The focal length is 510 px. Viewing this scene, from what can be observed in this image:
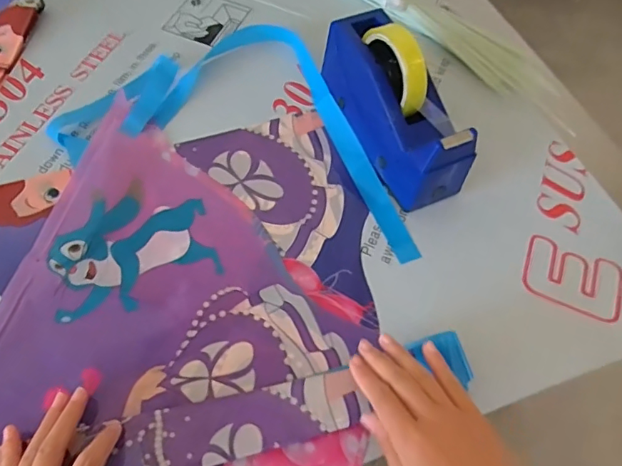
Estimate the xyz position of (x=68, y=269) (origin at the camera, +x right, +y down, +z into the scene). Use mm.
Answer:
(-228, 35, 464)

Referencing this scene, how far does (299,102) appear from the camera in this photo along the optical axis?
0.60m

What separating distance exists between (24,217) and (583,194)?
0.59 m

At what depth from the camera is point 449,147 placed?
0.46m

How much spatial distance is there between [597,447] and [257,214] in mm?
783

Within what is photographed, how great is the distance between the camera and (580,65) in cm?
139.2

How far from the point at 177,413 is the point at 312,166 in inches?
11.22

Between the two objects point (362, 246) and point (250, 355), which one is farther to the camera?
point (362, 246)

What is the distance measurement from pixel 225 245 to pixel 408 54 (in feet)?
0.83

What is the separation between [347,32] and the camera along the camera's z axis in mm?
529

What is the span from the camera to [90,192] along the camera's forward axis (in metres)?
0.50

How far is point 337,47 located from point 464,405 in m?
0.37

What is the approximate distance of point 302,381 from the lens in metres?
0.44

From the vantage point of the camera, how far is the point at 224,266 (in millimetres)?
485

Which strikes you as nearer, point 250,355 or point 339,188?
point 250,355

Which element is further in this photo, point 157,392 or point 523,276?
point 523,276

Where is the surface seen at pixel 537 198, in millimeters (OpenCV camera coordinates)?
(242, -38, 560)

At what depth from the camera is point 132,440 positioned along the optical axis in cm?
40.1

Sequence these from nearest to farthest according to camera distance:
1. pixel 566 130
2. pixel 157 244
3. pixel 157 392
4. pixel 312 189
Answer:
1. pixel 157 392
2. pixel 157 244
3. pixel 312 189
4. pixel 566 130

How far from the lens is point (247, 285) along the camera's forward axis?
1.571ft

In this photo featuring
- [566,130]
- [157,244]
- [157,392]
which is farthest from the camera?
[566,130]

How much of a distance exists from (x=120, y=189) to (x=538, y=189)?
44.7 cm

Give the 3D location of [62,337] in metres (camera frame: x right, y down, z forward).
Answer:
(-0.219, 0.092, 0.434)
